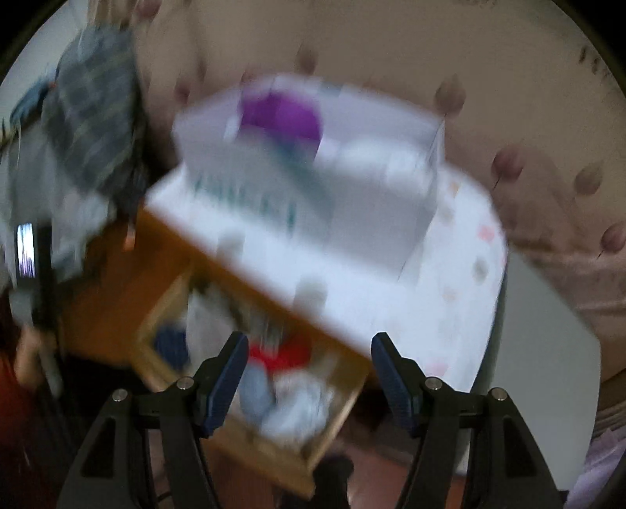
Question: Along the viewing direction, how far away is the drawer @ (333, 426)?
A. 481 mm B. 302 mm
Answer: B

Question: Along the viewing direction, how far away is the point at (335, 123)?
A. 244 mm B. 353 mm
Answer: B

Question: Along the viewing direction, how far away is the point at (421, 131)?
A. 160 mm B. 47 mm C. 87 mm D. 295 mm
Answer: D

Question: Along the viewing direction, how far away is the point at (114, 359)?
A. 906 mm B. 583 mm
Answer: B

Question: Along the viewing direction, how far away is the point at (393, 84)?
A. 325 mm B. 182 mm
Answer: A

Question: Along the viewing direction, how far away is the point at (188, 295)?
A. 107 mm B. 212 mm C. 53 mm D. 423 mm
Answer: D

